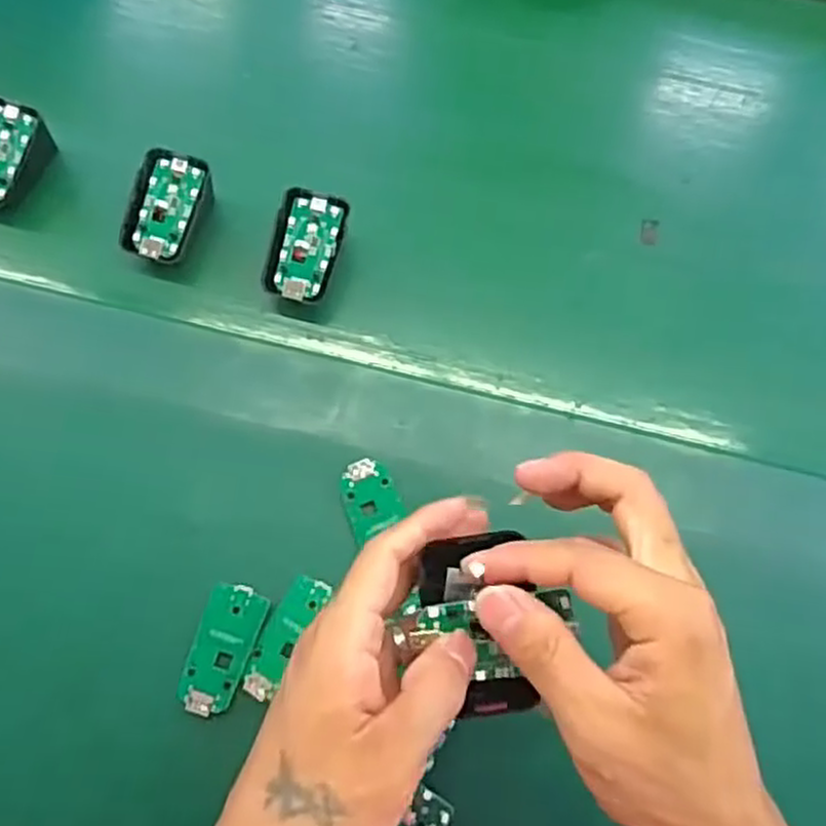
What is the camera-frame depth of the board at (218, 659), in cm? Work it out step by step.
Opposite edges: (245, 585), (196, 717)
Physical size across the line of sight ≈ 7.5 cm
Apparent size = √((245 - 196)² + (717 - 585)²) = 141 px
Focal length ≈ 750 px
Depth = focal length × physical size / apparent size = 750 × 7.5 / 141 = 39.9 cm
